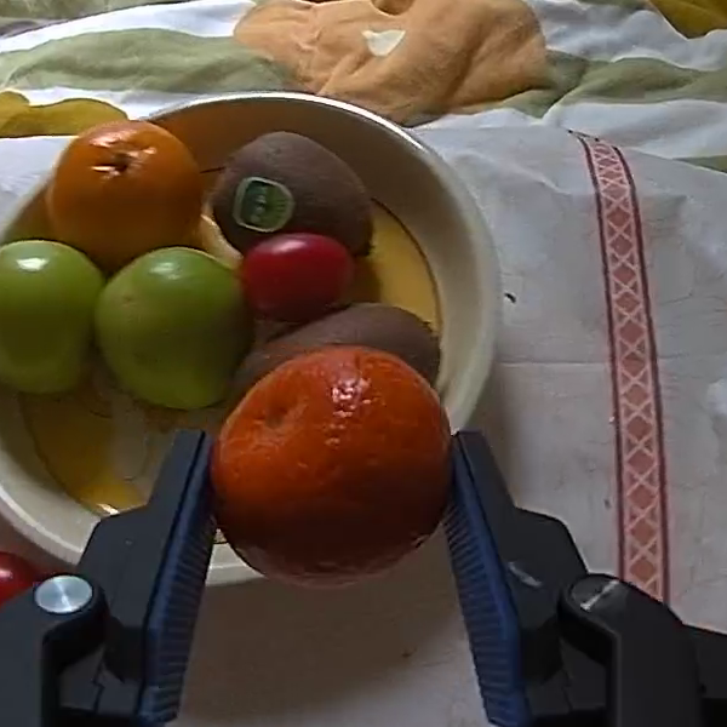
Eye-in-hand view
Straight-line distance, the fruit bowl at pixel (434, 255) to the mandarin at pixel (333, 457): 18.0 centimeters.
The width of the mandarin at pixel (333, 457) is 3.4 centimeters.
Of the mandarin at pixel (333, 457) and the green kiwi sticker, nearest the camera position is the mandarin.
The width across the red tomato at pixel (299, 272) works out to 3.5 centimeters.
